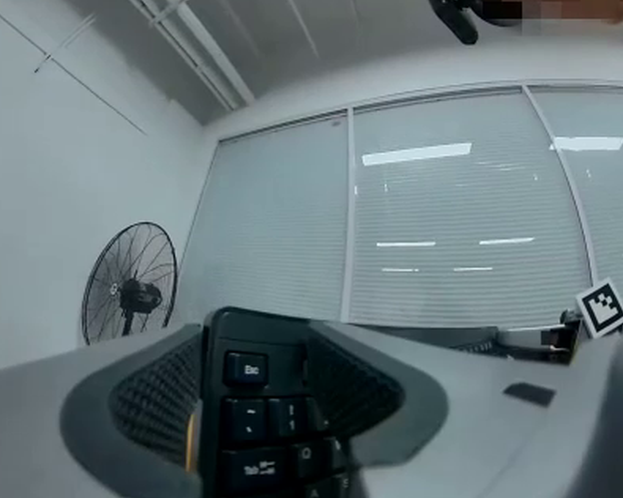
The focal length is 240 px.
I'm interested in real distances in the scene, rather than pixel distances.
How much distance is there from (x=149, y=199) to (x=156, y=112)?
1.604 ft

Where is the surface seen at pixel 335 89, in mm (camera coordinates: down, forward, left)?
(-854, 1137, -165)

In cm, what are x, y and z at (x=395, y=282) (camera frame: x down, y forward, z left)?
(12.7, 89.6, -30.7)

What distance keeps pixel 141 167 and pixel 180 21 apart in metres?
0.785

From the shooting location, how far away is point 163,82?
95.4 centimetres

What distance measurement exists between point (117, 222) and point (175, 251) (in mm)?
359

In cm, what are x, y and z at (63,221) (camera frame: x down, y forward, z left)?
(-7.3, 60.9, 94.5)

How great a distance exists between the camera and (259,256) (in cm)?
106.0

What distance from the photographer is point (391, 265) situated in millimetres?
911

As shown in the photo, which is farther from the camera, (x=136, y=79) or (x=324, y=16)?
(x=324, y=16)

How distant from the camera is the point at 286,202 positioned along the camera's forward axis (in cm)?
108.6

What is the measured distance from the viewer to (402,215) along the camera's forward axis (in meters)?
0.935

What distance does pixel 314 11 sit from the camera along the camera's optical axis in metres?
1.101

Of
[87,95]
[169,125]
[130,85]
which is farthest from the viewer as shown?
[169,125]

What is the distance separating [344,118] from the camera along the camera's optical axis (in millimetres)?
1095

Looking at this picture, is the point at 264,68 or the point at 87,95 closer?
the point at 87,95

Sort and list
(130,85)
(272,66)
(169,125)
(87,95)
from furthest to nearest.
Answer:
(272,66) → (169,125) → (130,85) → (87,95)

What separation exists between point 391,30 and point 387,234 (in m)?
1.305

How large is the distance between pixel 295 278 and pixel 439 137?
33.59 inches

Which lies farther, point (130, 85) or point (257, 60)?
point (257, 60)

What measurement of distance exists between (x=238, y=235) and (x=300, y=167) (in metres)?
0.446

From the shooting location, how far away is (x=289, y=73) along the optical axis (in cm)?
125.6

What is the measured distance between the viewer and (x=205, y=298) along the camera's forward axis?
3.530ft
